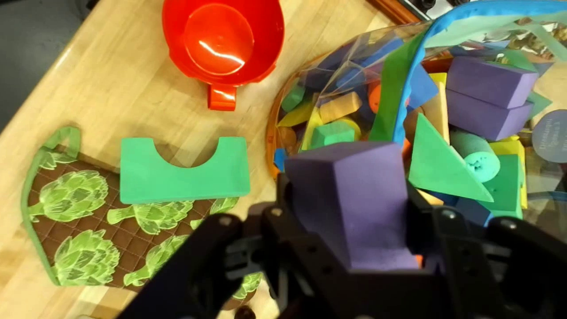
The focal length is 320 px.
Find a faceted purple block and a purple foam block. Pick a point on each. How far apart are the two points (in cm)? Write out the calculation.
Faceted purple block: at (345, 175), depth ≈ 13.2 cm
Purple foam block: at (497, 83), depth ≈ 33.6 cm
Difference across the image ≈ 21.3 cm
Depth difference = 33.6 − 13.2 = 20.4 cm
Straight-line distance = √(difference across the image² + depth difference²) = √(21.3² + 20.4²) = 29.5 cm
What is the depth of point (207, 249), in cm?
10.0
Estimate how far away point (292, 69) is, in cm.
47.2
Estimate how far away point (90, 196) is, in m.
0.395
